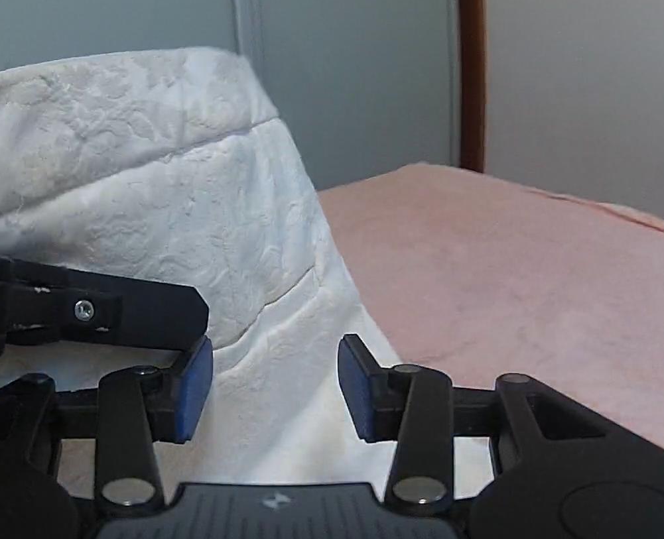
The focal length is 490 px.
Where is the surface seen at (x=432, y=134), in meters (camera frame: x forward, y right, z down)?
(1.532, 0.330, -0.426)

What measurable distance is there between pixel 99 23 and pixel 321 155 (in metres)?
0.657

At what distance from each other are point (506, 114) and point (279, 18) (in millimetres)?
895

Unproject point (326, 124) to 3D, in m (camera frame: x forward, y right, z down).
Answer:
(1.227, -0.012, -0.367)

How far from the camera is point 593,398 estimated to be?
12.19 inches

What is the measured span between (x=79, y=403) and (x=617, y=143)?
1574 mm

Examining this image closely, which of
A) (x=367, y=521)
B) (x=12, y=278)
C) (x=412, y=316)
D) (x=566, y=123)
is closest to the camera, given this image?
(x=367, y=521)

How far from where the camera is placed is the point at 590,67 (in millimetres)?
1274

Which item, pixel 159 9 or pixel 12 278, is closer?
pixel 12 278

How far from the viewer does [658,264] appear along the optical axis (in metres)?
0.453

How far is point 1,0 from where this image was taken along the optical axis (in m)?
0.609

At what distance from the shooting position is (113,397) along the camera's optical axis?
0.081 m

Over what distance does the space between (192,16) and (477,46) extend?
1025 mm

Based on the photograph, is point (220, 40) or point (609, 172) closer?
point (220, 40)

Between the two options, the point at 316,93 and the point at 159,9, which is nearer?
the point at 159,9

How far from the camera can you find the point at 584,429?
76mm

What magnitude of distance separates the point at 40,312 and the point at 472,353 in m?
0.320

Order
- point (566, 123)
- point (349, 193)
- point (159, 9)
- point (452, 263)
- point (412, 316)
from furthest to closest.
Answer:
point (566, 123)
point (159, 9)
point (349, 193)
point (452, 263)
point (412, 316)

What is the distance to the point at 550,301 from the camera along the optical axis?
413mm

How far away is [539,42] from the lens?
1.369 meters

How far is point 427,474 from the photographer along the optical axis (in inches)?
2.56

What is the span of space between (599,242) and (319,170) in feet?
2.842

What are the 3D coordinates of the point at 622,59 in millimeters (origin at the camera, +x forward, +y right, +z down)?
(1185, 877, -593)
